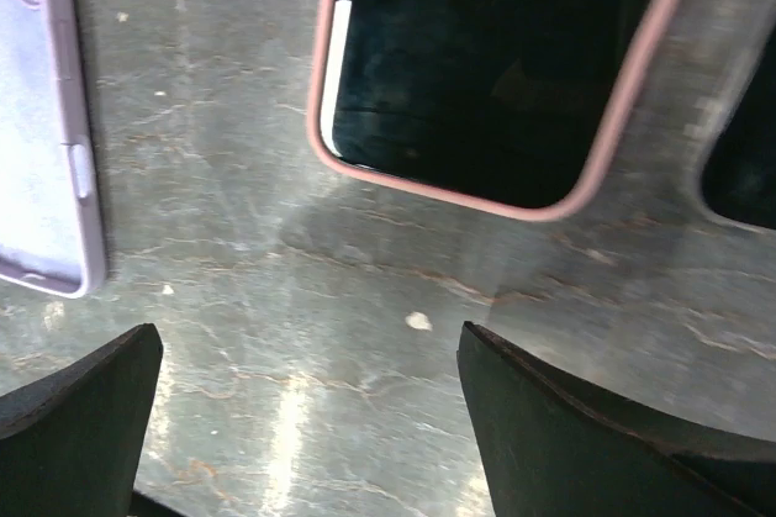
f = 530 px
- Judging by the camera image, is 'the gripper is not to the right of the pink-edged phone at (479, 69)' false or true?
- True
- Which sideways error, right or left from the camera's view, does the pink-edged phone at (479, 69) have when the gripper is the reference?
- Right
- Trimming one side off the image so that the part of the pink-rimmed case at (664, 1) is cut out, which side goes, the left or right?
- Right
